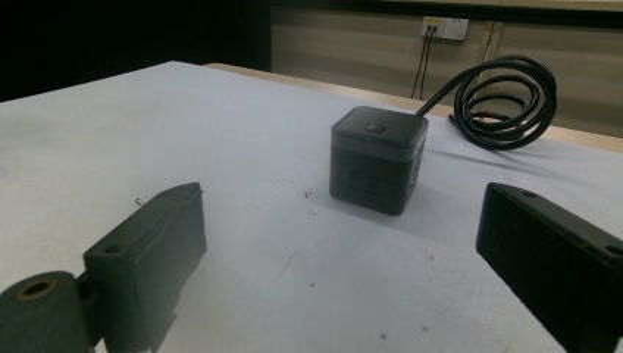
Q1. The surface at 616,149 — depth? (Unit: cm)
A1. Roughly 36.5 cm.

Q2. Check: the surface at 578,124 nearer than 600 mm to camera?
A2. no

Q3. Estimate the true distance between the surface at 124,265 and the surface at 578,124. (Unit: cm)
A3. My estimate is 161.3 cm.

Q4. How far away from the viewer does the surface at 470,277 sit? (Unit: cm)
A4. About 18.5 cm.

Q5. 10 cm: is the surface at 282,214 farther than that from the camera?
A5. yes

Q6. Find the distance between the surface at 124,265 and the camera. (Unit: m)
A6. Looks like 0.060 m.

